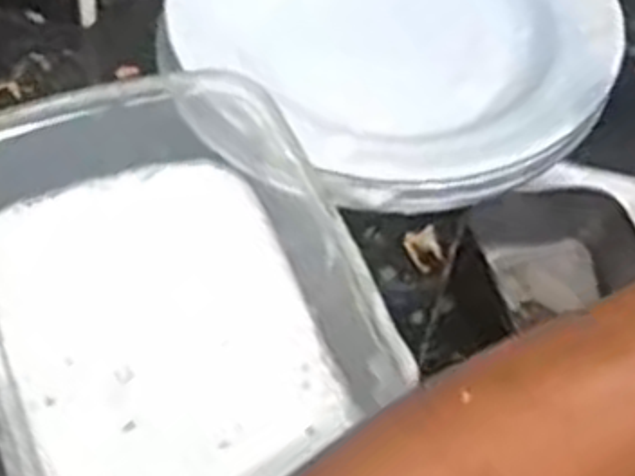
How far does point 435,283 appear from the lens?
0.657 m

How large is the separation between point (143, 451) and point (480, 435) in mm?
205

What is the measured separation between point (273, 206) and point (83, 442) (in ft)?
0.528

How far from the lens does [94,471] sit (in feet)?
1.778

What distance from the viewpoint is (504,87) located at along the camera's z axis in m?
0.689

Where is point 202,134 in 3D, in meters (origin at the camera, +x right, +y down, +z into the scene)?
(-0.062, -0.056, 0.652)

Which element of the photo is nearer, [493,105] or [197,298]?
[197,298]

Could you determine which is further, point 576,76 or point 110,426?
point 576,76

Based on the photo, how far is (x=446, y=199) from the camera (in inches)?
24.97

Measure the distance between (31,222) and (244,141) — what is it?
0.390 feet

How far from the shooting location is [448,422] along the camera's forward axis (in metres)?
0.404

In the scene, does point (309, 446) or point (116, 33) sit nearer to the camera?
point (309, 446)

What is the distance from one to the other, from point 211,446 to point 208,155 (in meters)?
0.171

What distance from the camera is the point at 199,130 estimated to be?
652 millimetres

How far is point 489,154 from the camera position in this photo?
65.1 centimetres

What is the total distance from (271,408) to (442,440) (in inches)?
7.06

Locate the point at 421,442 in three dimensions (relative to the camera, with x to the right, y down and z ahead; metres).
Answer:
(0.034, 0.068, 0.404)

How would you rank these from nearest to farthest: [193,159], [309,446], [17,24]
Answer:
[309,446] < [193,159] < [17,24]

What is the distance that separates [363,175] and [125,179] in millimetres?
128

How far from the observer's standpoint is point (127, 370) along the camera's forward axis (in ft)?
1.899

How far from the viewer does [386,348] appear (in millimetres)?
529

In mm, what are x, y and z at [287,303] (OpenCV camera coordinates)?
(-15, 33, 602)

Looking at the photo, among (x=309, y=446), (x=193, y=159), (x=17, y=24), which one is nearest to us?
(x=309, y=446)
